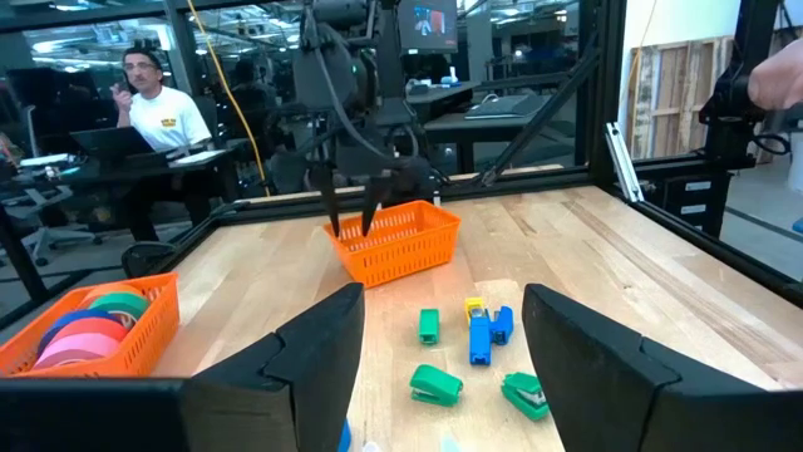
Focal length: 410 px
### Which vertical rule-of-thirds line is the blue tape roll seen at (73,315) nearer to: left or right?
left

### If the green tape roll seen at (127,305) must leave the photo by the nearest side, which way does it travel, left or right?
left

